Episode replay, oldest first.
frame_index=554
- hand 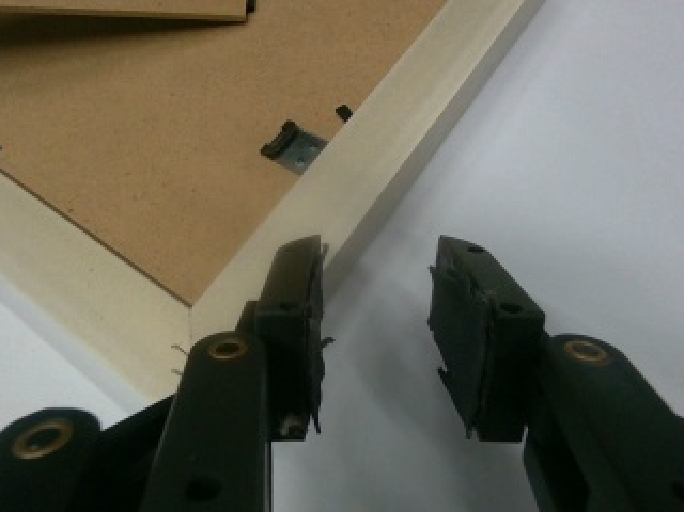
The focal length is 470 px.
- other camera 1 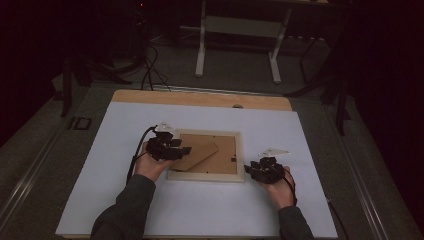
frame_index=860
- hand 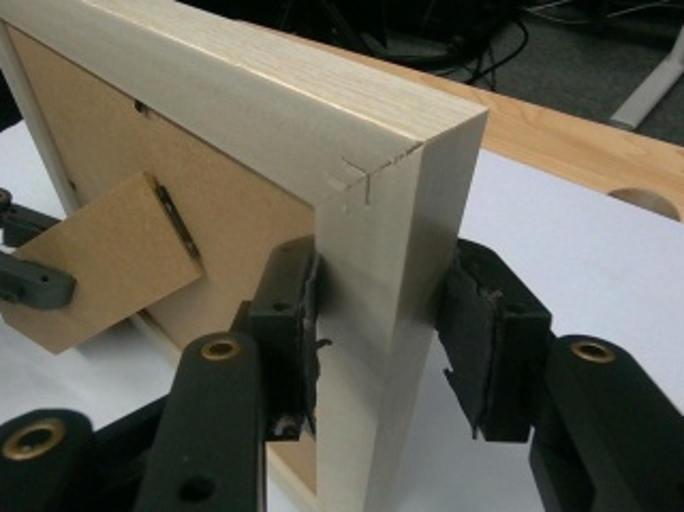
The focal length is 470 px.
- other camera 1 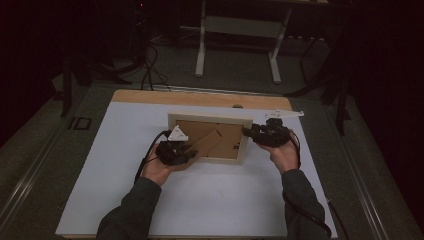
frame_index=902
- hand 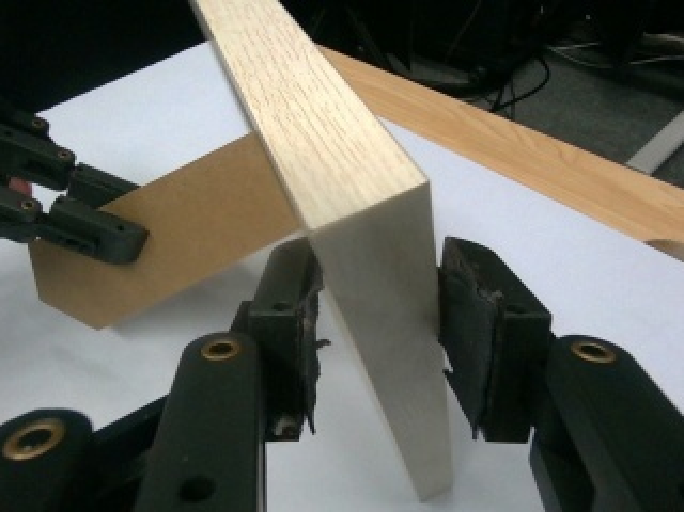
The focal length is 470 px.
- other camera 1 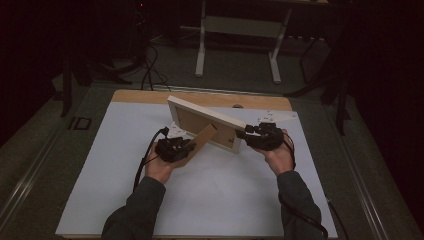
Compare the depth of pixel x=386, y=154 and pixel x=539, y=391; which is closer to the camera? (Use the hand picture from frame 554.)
The closer one is pixel x=539, y=391.
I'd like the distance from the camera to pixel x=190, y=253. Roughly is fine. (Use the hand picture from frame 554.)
About 12 centimetres.
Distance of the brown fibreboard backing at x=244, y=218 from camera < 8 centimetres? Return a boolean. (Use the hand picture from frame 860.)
False
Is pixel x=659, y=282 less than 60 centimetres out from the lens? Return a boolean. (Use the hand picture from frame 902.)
True
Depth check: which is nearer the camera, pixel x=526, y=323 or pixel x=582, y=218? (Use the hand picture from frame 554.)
The closer one is pixel x=526, y=323.
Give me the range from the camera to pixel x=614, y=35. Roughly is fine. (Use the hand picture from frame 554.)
It's 17 centimetres away.
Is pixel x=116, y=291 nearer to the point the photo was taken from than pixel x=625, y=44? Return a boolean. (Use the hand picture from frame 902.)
True
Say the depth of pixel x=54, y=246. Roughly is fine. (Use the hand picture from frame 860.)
Roughly 22 centimetres.
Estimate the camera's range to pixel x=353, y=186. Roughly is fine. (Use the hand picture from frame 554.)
Depth: 11 centimetres.
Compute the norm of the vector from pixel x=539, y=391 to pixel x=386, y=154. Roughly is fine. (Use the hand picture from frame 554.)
The distance is about 7 centimetres.
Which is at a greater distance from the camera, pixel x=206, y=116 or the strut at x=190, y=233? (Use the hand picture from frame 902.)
pixel x=206, y=116
